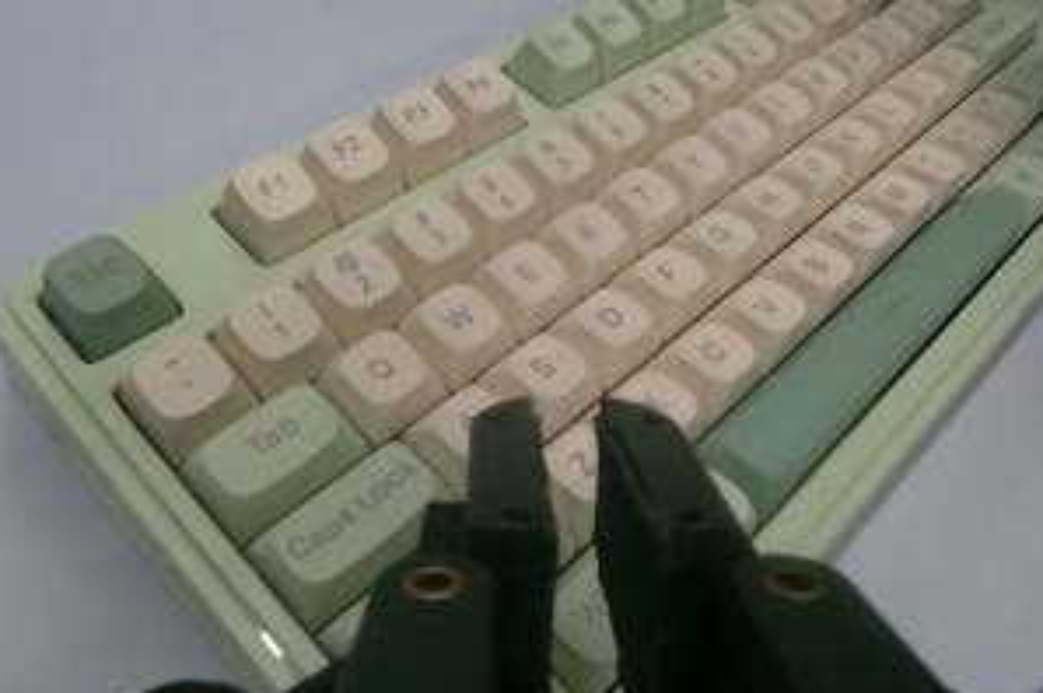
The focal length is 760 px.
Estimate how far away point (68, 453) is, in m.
0.159
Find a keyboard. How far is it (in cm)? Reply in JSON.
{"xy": [719, 211], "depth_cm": 17.2}
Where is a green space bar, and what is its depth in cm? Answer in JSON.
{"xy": [768, 446], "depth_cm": 14.0}
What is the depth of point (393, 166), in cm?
16.4
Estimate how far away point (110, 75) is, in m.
0.230
